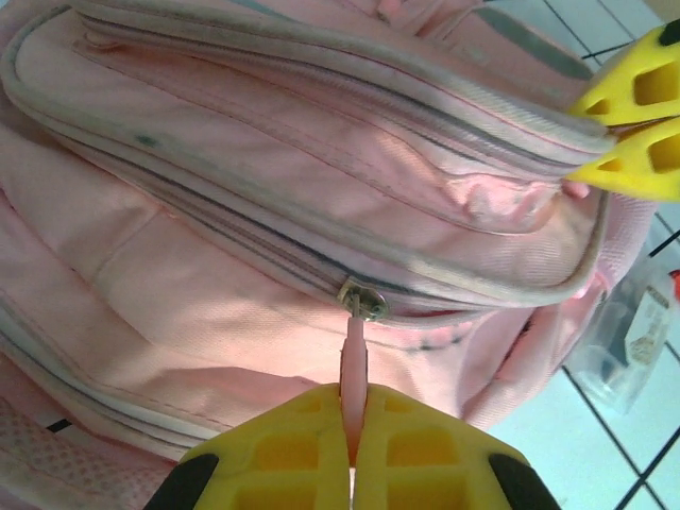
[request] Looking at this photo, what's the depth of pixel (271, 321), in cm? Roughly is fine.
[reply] 13
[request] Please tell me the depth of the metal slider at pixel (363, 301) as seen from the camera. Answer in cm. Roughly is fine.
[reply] 11
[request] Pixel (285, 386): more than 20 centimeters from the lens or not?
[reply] no
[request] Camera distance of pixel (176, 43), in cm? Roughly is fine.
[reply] 14
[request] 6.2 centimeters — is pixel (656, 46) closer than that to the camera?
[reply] no
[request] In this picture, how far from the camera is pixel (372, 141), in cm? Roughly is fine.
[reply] 13
